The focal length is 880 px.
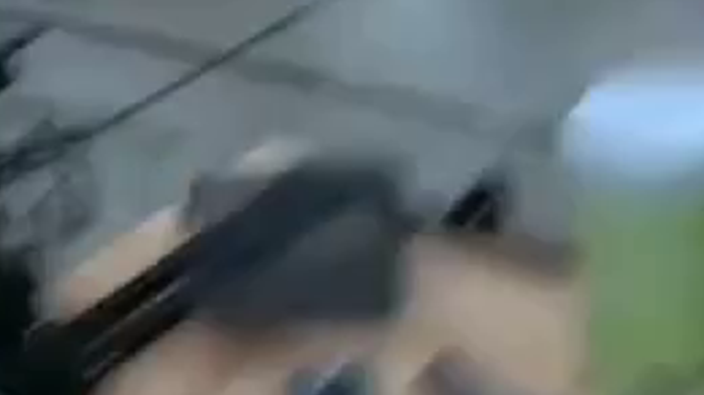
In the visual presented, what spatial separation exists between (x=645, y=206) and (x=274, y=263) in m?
0.330

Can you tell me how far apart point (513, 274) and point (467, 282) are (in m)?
0.040

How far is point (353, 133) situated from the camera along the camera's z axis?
2811 millimetres

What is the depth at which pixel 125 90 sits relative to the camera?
3454 millimetres

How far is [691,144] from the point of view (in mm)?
492

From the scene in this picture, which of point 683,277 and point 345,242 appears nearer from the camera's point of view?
point 683,277

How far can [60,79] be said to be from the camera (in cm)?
372.3

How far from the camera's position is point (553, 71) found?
286.9 centimetres

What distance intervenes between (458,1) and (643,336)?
307.8cm

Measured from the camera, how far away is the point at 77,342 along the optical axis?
774mm

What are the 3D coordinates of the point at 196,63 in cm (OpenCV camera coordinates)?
(-63.1, -53.0, 356.4)

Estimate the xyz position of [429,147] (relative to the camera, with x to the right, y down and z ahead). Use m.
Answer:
(0.222, -0.143, 2.672)

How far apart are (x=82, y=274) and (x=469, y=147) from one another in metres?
1.846

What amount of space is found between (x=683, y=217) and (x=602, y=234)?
57 mm

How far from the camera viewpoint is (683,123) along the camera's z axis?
50.6 centimetres

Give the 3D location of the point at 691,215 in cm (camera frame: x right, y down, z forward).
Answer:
(19.0, 1.1, 51.2)

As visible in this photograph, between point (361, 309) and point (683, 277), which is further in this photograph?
point (361, 309)

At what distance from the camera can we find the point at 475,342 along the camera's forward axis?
2.330ft

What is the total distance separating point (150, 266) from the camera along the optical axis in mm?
854

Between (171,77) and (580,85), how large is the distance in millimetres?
1587
